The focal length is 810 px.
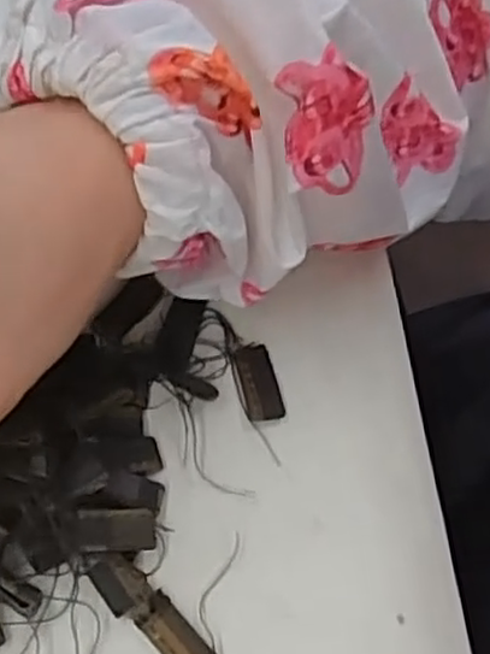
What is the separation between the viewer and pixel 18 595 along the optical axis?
187mm

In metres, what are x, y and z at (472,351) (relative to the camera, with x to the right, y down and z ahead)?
(0.128, 0.015, 0.480)

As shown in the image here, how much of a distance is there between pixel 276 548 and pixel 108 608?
0.05 m

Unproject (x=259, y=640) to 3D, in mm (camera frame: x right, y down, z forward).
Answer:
(3, 78, 199)

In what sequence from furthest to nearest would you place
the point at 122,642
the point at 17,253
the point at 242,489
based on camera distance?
the point at 242,489, the point at 122,642, the point at 17,253

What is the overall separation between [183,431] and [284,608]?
5.4 cm

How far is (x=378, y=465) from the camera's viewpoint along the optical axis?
22.7 cm

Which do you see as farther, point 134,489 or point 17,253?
point 134,489

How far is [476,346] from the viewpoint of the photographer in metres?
0.48

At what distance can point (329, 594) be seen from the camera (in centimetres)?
20.6

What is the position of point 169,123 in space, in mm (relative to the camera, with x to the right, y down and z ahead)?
(-16, -43, 172)

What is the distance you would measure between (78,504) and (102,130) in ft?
0.29

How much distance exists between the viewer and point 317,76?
175 mm

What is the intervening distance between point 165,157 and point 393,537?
4.55 inches

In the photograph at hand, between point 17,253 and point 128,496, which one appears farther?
point 128,496

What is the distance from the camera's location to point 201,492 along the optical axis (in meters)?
0.21

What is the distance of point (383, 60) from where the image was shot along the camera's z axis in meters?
0.21

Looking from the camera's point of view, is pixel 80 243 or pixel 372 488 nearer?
pixel 80 243

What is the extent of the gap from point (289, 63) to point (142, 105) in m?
0.03

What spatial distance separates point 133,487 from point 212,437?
0.03m

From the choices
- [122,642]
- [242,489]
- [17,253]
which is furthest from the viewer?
[242,489]

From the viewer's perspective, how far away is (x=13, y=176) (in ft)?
0.52

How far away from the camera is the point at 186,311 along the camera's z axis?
234mm
